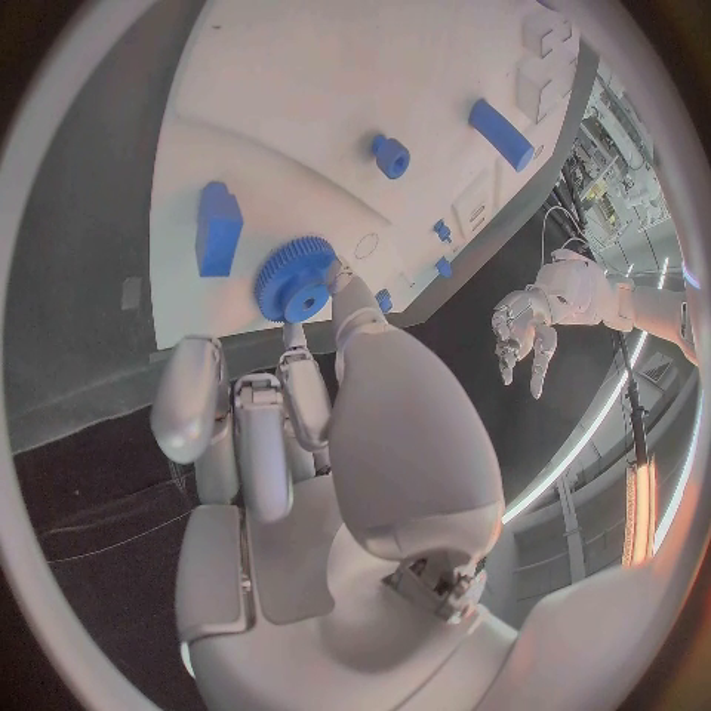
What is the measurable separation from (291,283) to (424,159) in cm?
10.4

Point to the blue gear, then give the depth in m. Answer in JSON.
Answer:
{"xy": [296, 280], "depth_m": 0.116}

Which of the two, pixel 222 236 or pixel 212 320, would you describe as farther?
pixel 212 320

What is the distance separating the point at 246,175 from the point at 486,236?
442 mm

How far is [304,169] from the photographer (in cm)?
7.7

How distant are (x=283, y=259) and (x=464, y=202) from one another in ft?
0.616

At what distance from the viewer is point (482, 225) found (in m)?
0.252

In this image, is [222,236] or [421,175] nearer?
[222,236]

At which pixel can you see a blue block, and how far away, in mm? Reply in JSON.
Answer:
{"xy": [219, 225], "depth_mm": 53}

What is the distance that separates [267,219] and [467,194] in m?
0.193

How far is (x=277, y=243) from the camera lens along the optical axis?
105 mm

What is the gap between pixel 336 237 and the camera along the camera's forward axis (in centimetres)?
12.9

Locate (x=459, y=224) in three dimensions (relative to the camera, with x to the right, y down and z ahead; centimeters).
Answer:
(13.9, -13.1, 20.5)

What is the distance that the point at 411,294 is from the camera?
34.2 centimetres

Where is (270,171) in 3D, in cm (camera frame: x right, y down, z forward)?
(-3.4, -6.5, 6.9)

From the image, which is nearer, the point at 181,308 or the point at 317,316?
the point at 181,308

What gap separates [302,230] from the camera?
10.8 centimetres

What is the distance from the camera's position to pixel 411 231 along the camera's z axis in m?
0.175

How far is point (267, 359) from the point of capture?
0.223m
